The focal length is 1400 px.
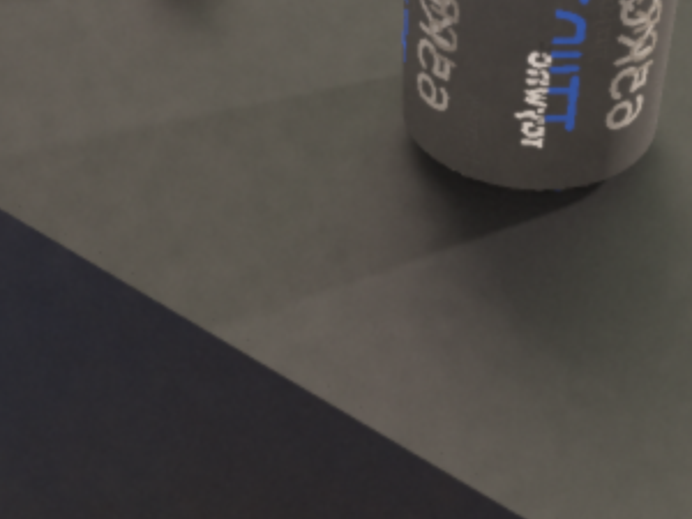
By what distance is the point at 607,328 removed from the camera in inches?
14.71

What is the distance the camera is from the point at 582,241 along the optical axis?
0.40m

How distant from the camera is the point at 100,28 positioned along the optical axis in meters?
0.48

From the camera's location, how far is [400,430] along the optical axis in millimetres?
348

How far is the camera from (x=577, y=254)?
0.40 meters

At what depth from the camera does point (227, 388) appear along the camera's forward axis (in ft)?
1.26

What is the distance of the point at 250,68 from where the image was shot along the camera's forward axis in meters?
0.47
